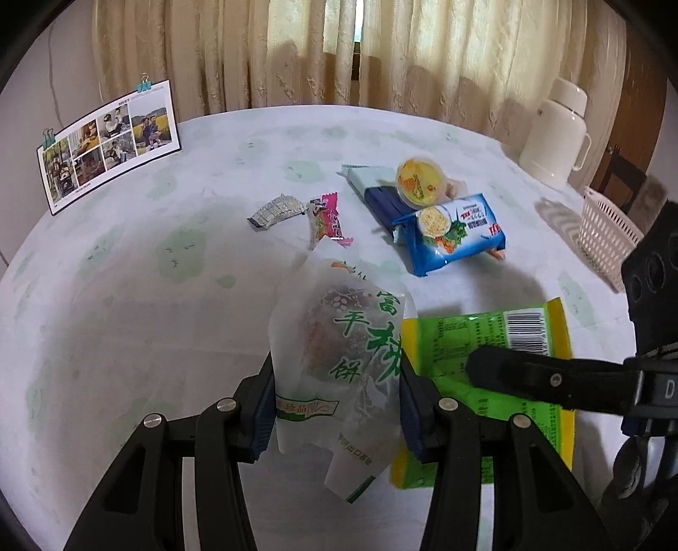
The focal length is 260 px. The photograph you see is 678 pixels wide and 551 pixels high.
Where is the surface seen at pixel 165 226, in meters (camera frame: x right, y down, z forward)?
(-0.165, -0.058, 0.205)

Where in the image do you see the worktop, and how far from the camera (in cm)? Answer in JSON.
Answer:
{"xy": [126, 296], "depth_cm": 15.1}

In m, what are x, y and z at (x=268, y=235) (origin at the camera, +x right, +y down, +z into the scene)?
(-0.056, -0.041, 0.199)

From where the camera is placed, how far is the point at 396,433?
0.09 meters

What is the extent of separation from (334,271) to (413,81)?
0.98 metres

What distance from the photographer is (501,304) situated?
170 mm

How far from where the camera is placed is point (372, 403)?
0.09 meters

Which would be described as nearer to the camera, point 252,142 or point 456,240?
point 456,240

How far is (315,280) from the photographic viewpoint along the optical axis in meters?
0.13

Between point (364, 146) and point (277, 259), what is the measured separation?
0.26 m

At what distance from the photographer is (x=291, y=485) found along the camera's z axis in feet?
0.31

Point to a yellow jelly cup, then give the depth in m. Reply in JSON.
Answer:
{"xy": [419, 182], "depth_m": 0.193}

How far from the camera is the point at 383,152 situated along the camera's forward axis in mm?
333

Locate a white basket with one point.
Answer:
[606, 237]

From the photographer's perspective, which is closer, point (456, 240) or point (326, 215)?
point (456, 240)

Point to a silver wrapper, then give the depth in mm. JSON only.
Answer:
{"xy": [278, 209], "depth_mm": 202}

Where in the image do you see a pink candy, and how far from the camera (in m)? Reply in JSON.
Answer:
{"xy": [328, 218], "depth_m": 0.194}

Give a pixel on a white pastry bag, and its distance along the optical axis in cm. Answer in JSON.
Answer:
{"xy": [339, 364], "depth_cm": 9.4}

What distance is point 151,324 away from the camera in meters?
0.14

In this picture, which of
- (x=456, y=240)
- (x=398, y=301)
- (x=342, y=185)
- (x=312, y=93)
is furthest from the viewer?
(x=312, y=93)

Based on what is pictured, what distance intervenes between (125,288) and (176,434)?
156 mm

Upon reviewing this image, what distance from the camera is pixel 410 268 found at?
18.4 cm

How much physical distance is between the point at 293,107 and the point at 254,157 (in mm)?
188
